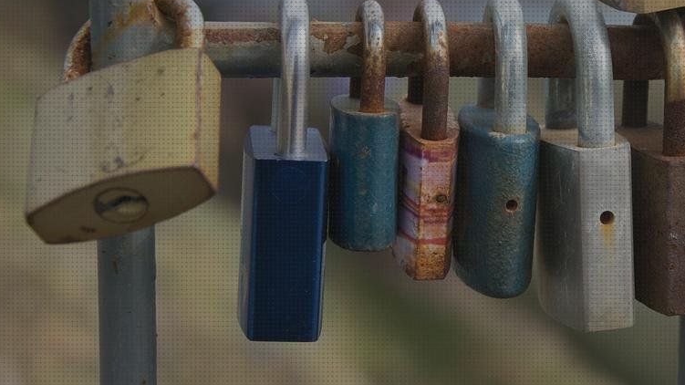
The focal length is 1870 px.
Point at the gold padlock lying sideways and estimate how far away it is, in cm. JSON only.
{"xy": [127, 138], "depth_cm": 39.2}
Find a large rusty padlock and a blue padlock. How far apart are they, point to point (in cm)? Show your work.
Large rusty padlock: pixel (667, 182), depth ≈ 44.9 cm
Blue padlock: pixel (284, 203), depth ≈ 42.9 cm
Offset across the image ≈ 8.9 cm
Depth offset = 44.9 - 42.9 = 2.0 cm
Total distance = √(offset across the image² + depth offset²) = √(8.9² + 2.0²) = 9.1 cm
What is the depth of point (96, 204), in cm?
39.1
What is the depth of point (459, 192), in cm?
45.7
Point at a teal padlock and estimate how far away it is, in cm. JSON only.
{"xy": [497, 166], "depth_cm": 44.3}
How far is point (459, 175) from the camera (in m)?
0.457
